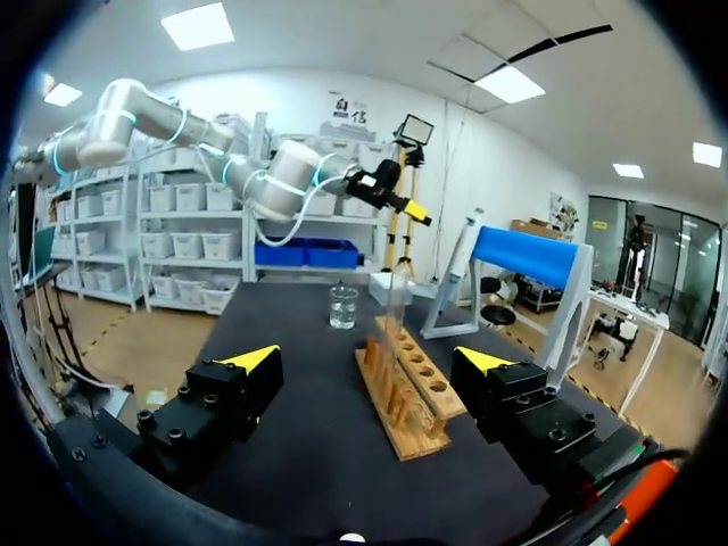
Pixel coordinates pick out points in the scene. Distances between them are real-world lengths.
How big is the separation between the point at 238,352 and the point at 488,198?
3299mm

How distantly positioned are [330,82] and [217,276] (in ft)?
7.657

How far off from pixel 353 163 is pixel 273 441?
1.821ft

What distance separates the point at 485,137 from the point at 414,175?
5.158ft

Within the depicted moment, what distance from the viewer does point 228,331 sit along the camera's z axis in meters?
0.445

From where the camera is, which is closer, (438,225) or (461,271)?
(461,271)

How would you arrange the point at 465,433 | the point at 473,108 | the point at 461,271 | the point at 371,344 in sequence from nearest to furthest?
the point at 465,433 < the point at 371,344 < the point at 461,271 < the point at 473,108

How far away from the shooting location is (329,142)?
1755mm

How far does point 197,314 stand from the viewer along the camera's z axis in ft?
5.940

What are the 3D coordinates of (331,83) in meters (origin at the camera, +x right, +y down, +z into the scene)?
(-0.407, -1.984, 2.042)

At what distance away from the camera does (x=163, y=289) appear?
1.653 m

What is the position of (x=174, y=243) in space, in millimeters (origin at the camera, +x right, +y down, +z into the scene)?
(-1689, -189, 1577)

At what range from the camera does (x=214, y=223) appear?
2026 millimetres

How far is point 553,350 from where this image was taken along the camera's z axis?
0.238 meters

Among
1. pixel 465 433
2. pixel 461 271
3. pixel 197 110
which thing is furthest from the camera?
pixel 197 110

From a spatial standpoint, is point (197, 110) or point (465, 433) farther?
point (197, 110)

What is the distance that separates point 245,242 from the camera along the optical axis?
175.3 centimetres

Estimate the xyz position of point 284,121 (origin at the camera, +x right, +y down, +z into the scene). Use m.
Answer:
(-0.862, -1.484, 2.035)

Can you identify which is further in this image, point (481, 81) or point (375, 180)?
point (481, 81)

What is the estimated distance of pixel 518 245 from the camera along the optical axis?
0.351 meters

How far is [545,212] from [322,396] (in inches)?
176.19

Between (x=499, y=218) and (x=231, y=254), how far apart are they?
3.311 m

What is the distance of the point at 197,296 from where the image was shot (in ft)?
5.536
